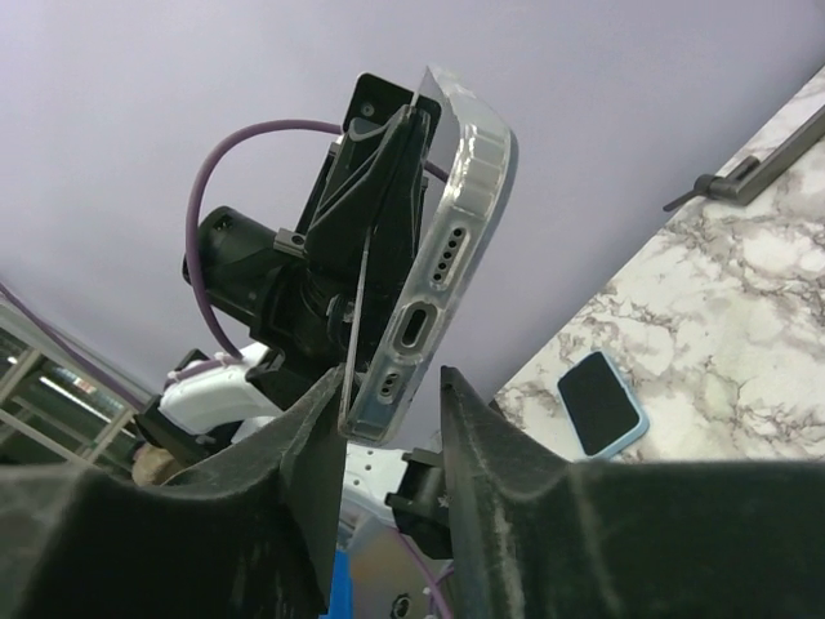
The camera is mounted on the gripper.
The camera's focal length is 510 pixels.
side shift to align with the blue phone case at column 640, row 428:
right: 22.9 cm
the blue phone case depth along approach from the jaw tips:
15.3 cm
